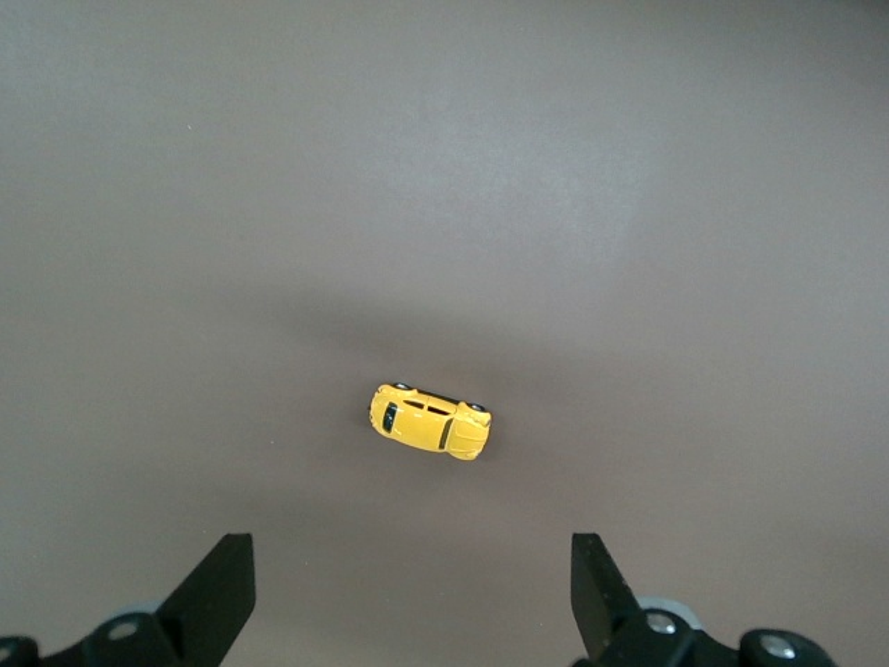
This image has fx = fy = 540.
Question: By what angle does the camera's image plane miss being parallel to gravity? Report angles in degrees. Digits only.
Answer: 80

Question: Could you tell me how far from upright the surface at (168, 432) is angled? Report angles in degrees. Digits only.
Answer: 90

